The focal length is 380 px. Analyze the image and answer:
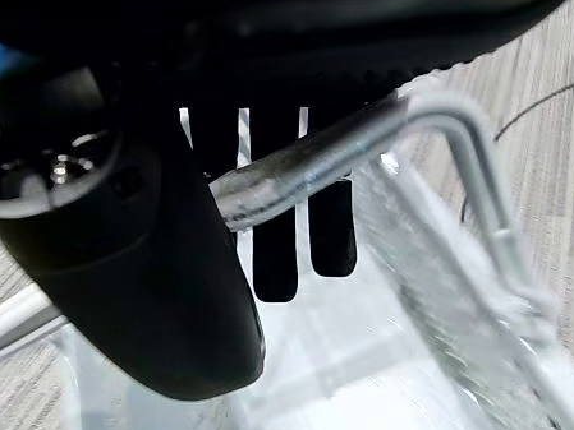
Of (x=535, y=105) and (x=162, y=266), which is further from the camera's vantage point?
(x=535, y=105)

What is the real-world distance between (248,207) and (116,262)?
39 millimetres

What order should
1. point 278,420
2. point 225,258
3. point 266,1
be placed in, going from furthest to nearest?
point 278,420, point 225,258, point 266,1

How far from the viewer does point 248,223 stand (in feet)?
0.297

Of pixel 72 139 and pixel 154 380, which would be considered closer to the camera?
pixel 72 139

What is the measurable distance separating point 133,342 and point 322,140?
60 millimetres

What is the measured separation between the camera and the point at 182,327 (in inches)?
2.68

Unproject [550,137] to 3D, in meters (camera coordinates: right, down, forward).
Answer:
(0.586, -0.174, 0.948)

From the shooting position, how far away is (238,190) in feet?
0.291

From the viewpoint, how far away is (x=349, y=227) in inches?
4.69

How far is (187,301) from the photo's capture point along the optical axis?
0.216 feet

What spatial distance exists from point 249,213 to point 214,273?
0.024m

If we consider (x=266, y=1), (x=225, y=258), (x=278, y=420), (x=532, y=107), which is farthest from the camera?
(x=532, y=107)

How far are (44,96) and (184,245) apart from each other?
29 millimetres

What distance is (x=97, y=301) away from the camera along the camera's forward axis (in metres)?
0.058

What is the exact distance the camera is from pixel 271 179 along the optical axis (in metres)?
0.090

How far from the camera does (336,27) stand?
0.055 m

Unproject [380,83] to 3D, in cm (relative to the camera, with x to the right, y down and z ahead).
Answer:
(1.6, -2.3, 6.9)

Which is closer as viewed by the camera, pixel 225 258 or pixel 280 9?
pixel 280 9

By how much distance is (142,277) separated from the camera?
58mm

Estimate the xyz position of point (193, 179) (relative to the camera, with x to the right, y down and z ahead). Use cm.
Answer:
(-1.6, -0.6, 6.3)

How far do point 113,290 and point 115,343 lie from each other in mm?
14

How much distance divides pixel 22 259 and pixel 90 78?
28 millimetres
